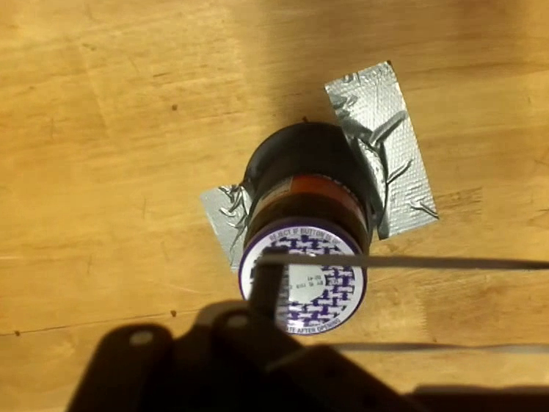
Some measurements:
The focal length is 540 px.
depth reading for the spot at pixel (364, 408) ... 8.2 cm
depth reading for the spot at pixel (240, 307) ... 12.1 cm
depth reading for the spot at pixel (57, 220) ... 43.3 cm
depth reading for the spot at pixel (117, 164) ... 41.0 cm
